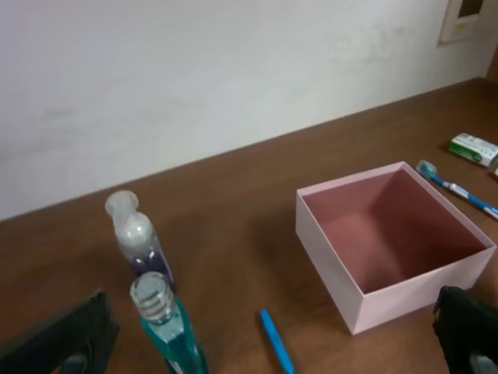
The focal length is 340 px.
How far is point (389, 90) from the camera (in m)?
0.864
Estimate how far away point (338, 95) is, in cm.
79.7
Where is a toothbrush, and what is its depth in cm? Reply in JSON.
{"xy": [424, 166], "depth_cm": 66.2}
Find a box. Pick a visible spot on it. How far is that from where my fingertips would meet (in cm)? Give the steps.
Where the fingertips would meet: at (276, 306), depth ≈ 9.5 cm
Box: at (394, 244), depth ≈ 53.7 cm
Ahead = object depth − fingertip depth = 53.7 − 9.5 = 44.2 cm
Right of the fingertips ≈ 18.5 cm
Down from the fingertips ≈ 5.8 cm
Distance = √(ahead² + right² + down²) = √(44.2² + 18.5² + 5.8²) = 48.3 cm
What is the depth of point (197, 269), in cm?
50.9
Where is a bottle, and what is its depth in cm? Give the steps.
Location: (166, 323)
Opposite edges: (149, 335), (187, 319)
Span in pixels = √((187 − 149)² + (335 − 319)²) = 41 px
True span ≈ 3.8 cm
Depth = focal length × true span ÷ span in pixels = 340 × 3.8 ÷ 41 = 31.5 cm
